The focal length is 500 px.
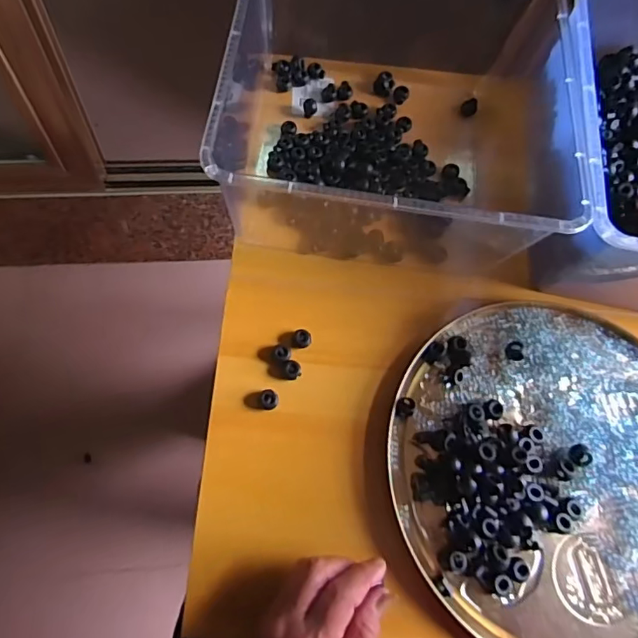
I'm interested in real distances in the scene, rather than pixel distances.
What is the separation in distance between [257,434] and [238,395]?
0.123ft

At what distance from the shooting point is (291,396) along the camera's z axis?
1.490ft

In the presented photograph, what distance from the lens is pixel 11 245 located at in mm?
987

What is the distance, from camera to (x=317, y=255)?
500 mm

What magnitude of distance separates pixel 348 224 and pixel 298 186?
0.153 meters

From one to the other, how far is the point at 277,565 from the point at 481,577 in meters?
0.162

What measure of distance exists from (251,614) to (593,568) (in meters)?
0.278

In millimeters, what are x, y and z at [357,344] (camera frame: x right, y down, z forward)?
(33, 22, 480)

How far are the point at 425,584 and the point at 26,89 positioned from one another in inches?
33.56

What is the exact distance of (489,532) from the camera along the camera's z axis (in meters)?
0.438

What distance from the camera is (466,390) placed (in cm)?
47.6

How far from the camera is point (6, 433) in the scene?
3.101 feet

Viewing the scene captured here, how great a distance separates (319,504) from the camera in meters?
0.429

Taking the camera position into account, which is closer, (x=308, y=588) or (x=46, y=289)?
(x=308, y=588)

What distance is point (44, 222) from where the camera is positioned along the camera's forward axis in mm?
982

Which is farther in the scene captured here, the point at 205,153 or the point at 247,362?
the point at 247,362

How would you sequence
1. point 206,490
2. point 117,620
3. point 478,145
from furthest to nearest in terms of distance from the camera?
1. point 117,620
2. point 478,145
3. point 206,490

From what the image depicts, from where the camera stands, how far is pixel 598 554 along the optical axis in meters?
0.453

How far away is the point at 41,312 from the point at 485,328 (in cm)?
88.4

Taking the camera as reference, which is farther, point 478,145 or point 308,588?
point 478,145

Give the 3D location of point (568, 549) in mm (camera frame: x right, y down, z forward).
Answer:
(201, 186, 453)

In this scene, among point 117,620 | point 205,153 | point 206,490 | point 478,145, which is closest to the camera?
point 205,153

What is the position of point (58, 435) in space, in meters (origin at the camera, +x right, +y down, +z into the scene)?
(-0.528, 0.232, 0.987)
